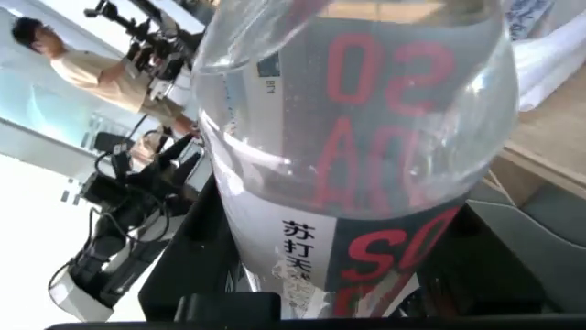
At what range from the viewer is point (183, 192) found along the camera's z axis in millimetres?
537

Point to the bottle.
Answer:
[366,156]

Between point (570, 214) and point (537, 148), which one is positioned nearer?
point (537, 148)

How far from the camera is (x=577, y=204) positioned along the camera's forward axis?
85.9cm

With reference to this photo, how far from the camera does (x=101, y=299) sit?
458mm

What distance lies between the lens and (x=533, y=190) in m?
0.88

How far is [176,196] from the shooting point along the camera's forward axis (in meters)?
0.53

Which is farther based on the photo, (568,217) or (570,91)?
(568,217)

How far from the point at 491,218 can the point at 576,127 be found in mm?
740

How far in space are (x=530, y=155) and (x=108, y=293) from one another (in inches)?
26.29

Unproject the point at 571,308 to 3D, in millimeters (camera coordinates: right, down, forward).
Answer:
(756, 393, 790)

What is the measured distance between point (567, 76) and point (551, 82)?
1.7 cm

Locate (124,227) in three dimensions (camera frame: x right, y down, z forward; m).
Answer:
(-0.267, 0.105, 0.478)

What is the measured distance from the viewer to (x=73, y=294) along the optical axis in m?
0.43

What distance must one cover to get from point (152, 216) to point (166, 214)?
23 millimetres

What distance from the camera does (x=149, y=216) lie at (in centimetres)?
50.3

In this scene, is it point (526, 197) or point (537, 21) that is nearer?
point (537, 21)

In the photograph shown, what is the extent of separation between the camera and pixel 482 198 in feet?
3.51
